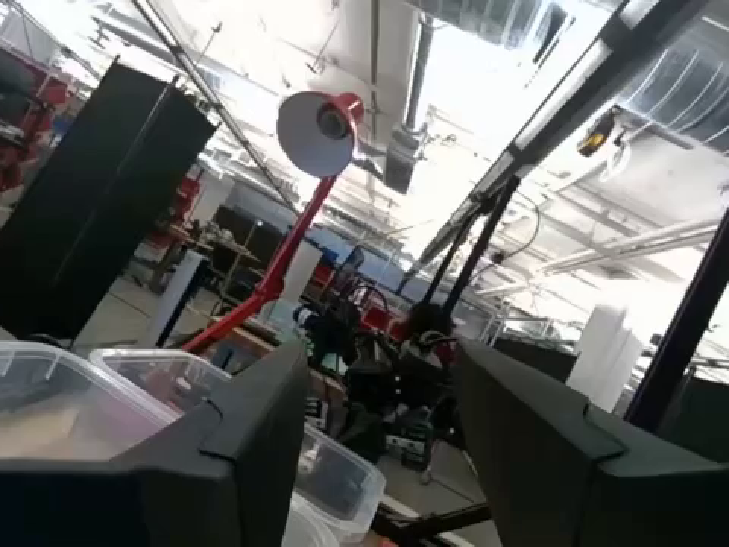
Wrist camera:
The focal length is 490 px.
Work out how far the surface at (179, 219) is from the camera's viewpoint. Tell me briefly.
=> In this image, the depth of the surface at (179, 219) is roughly 5.62 metres.
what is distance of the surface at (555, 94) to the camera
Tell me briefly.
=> Measured from the camera, the surface at (555, 94) is 2.27 metres away.
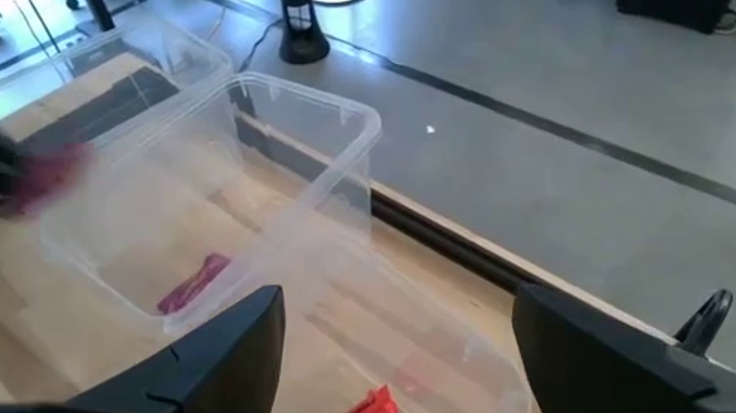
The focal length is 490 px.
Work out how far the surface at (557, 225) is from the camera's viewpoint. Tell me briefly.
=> In this image, the depth of the surface at (557, 225) is roughly 1.68 metres.
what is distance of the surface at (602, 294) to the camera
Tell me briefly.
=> Measured from the camera, the surface at (602, 294) is 1.50 metres away.
